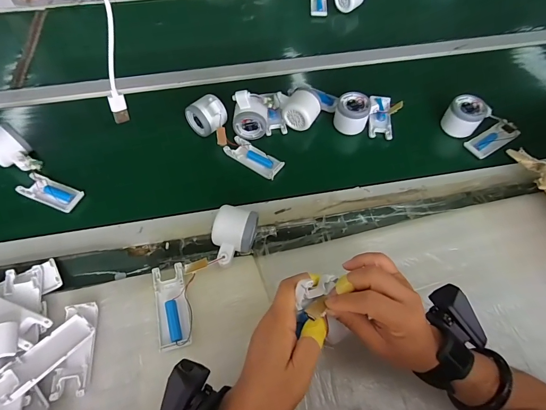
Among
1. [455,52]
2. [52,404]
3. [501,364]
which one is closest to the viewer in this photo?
[501,364]

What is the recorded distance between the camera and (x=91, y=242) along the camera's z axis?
468 mm

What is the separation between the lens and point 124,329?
405 millimetres

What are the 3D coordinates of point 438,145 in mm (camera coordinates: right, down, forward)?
(303, -109, 587)

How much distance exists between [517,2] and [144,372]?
1.35m

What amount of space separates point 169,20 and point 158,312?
2.244 feet

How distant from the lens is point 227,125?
1.879 ft

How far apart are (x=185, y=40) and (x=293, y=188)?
47.7cm

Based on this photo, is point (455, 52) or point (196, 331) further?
point (455, 52)

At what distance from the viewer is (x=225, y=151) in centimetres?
56.0

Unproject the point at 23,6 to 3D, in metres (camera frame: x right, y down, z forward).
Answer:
(-0.610, -0.485, 0.787)

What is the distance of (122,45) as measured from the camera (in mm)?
735

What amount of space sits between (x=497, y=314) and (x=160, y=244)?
0.47m

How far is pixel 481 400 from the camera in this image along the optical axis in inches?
12.73

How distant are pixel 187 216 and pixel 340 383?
1.017 feet

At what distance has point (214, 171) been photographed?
64.7 centimetres

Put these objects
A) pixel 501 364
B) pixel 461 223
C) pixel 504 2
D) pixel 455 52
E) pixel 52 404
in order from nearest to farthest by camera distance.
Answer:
pixel 501 364, pixel 52 404, pixel 461 223, pixel 455 52, pixel 504 2

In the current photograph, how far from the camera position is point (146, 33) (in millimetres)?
753

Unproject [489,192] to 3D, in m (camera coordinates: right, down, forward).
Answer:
(0.344, -0.020, 0.512)

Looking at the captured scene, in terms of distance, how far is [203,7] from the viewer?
2.557ft

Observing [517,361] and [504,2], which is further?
[504,2]

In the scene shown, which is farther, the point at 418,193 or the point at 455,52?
the point at 455,52

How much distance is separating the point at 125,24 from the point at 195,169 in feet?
1.26
